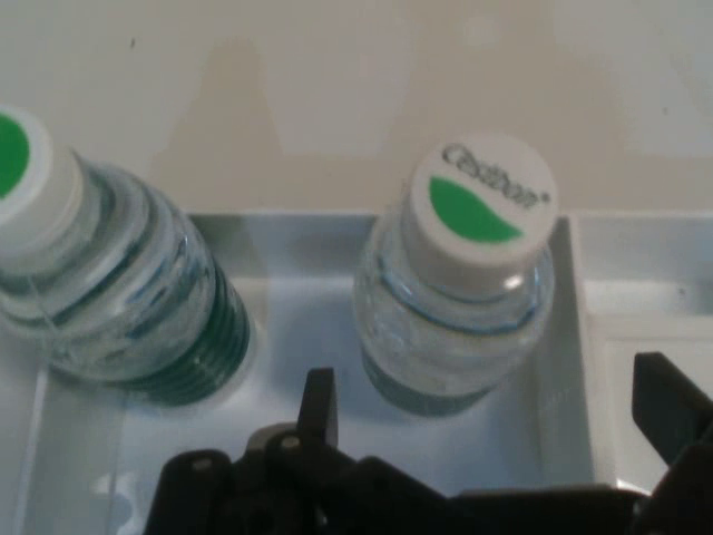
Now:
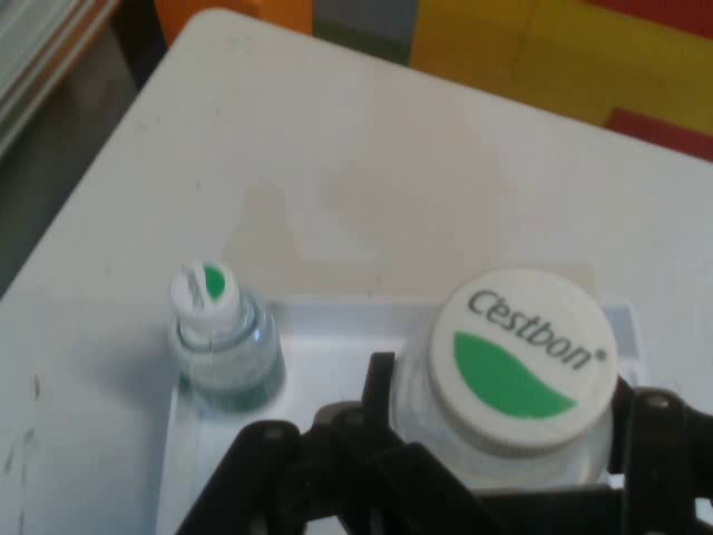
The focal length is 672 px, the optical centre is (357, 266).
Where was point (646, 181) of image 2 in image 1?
out of view
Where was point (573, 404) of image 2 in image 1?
moved
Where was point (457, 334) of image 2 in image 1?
moved
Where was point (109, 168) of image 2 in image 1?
[7, 26]
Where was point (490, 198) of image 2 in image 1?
[580, 61]
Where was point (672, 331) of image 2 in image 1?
out of view
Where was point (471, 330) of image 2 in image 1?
moved
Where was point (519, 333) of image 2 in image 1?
moved
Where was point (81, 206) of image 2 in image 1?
out of view
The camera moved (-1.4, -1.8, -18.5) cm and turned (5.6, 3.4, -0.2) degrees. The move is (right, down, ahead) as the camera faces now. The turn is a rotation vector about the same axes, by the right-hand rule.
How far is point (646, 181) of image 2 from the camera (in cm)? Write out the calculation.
Same point in image 1: out of view, so can't triangulate
Depth by eye ≈ 59.5 cm
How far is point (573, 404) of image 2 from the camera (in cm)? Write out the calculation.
Same point in image 1: it moved, so can't triangulate
Depth by eye ≈ 13.0 cm
